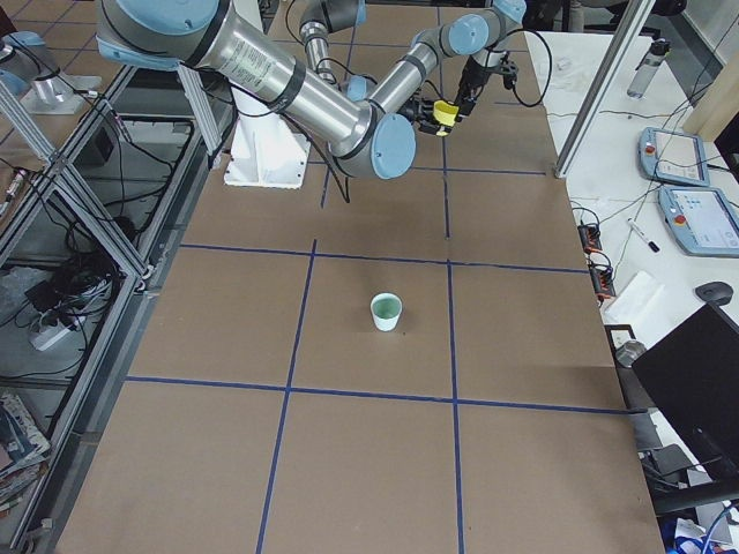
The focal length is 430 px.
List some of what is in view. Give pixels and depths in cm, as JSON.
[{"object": "aluminium frame post", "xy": [633, 19], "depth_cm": 101.8}, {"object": "green plastic cup", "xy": [386, 307], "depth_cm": 112.2}, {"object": "white power strip", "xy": [40, 341], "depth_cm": 186.6}, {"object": "white folded paper", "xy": [637, 299], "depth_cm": 126.6}, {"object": "clear water bottle", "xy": [650, 64], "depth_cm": 181.2}, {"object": "orange black connector strip", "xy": [602, 277], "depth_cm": 128.0}]
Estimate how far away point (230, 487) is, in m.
0.902
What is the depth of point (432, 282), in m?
1.197
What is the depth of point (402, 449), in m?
0.946
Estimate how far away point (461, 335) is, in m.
1.103
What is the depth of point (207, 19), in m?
0.554
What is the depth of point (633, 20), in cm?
101.9
